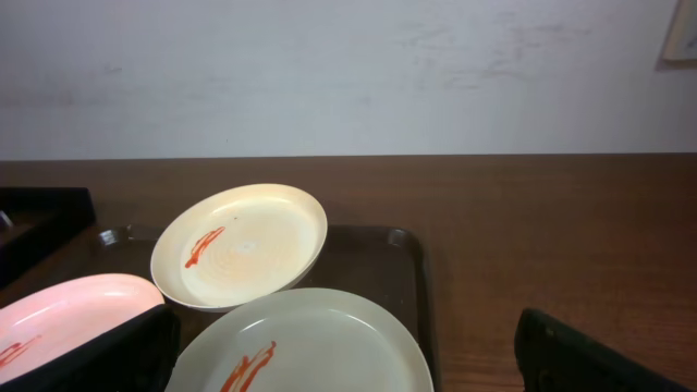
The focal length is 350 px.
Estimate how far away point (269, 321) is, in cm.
30.3
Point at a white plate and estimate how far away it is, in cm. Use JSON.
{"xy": [342, 346], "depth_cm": 28.6}
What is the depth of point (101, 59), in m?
0.621
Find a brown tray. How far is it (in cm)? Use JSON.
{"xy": [371, 265], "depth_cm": 37.3}
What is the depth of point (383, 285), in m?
0.344
